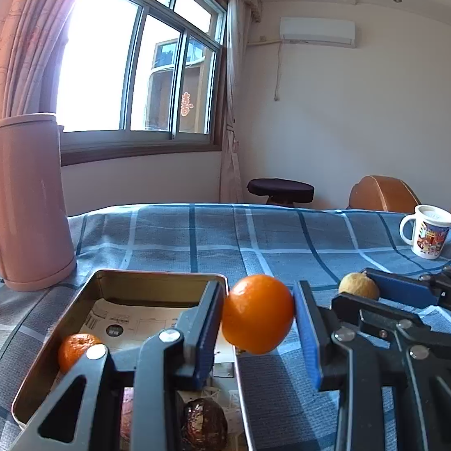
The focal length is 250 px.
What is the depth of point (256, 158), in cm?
261.3
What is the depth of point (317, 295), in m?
0.314
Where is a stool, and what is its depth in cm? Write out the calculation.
Position in the image: (284, 192)
Edges: (247, 188), (313, 196)
Size in the image = √((313 - 247)² + (196 - 188)²) = 66 px
Actual size ≈ 57.9 cm
Depth = focal length · actual size / size in the image = 250 · 57.9 / 66 = 219.3 cm
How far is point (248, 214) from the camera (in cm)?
46.3
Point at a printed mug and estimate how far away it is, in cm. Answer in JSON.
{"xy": [434, 222], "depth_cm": 41.7}
